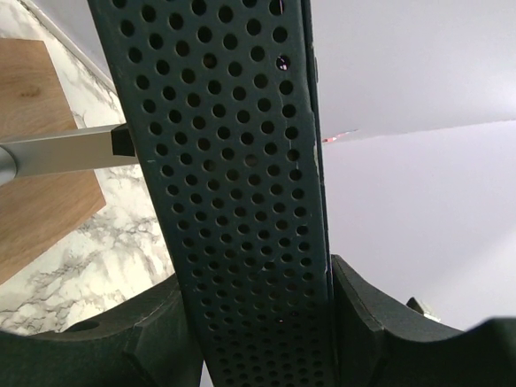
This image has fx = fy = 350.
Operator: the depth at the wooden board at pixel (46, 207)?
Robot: 39.7 cm
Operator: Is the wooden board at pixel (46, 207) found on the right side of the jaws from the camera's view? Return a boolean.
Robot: False
